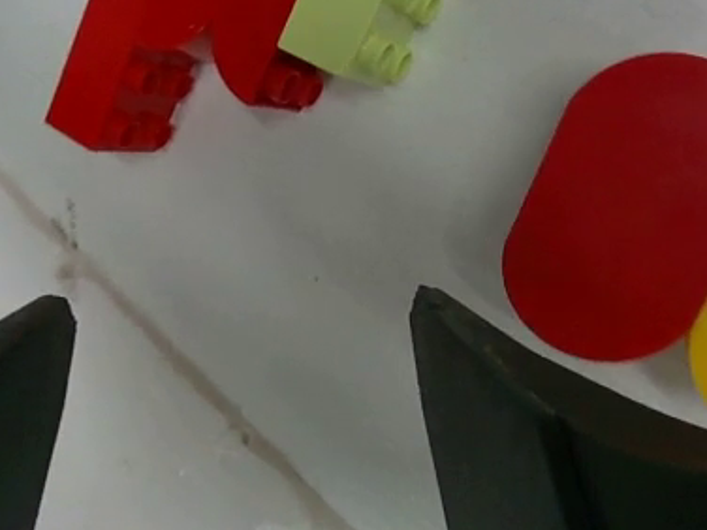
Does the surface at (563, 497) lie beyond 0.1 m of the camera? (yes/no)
No
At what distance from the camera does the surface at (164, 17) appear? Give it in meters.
0.180
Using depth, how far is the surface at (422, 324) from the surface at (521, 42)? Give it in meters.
0.080
